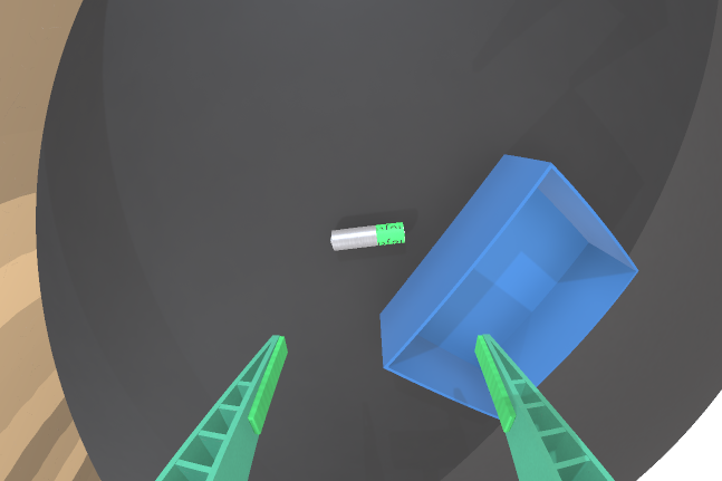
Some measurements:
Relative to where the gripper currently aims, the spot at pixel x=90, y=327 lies 0.338m to the left and 0.096m down.
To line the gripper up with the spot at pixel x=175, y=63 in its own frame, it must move 0.138m up.
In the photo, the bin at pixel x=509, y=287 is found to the right of the gripper.
